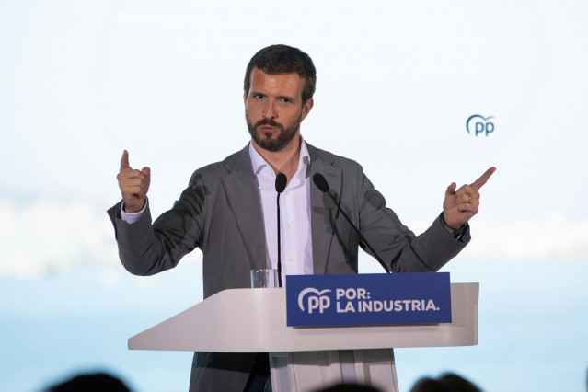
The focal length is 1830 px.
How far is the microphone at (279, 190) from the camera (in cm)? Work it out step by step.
Opposite edges: (281, 172), (281, 286)
Real size across the view: about 36.7 cm
Size in pixels = 286 - 172 = 114 px
Distance from the camera = focal length * real size / size in pixels = 1830 * 36.7 / 114 = 589.1 cm
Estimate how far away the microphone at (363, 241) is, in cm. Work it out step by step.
Opposite edges: (315, 173), (386, 273)
Real size across the view: about 40.1 cm
Size in pixels = sqrt((386 - 315)^2 + (273 - 173)^2) = 123 px
Distance from the camera = focal length * real size / size in pixels = 1830 * 40.1 / 123 = 596.6 cm
